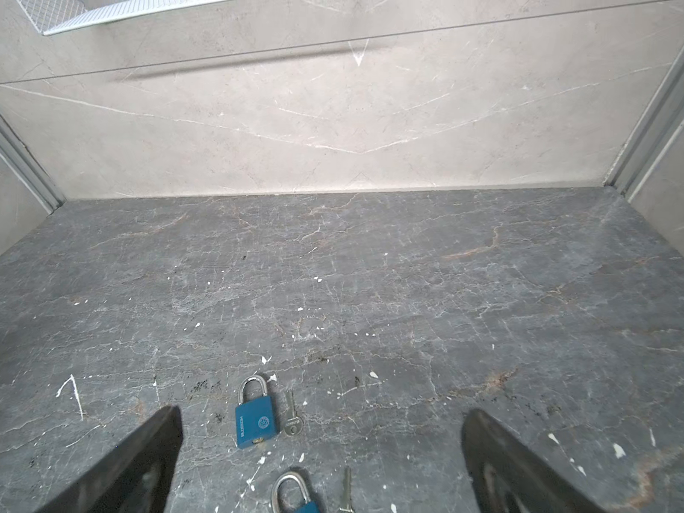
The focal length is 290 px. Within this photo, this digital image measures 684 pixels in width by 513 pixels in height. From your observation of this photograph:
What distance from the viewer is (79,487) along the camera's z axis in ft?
0.185

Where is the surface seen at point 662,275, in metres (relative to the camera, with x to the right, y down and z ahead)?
(0.390, 0.021, 0.381)

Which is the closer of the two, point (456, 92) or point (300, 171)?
point (456, 92)

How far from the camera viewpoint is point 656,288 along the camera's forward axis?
367 millimetres

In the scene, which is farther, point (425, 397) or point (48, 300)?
point (48, 300)

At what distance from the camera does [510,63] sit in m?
0.441

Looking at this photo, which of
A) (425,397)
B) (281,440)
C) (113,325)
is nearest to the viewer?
(281,440)

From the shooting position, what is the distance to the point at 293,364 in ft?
1.065

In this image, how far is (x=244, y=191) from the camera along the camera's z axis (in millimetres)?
613

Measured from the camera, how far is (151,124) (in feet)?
1.760

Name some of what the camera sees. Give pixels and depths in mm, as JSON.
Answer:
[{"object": "small silver key", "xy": [292, 416], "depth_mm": 286}]

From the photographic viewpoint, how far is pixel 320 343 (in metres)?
0.341

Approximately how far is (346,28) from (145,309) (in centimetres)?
48.1

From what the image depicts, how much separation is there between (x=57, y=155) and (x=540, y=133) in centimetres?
96.7

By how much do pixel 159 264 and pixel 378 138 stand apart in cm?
42.8

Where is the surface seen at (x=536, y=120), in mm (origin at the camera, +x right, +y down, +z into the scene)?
(313, -206, 490)

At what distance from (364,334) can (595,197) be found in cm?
44.5

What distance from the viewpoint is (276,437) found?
0.275 m
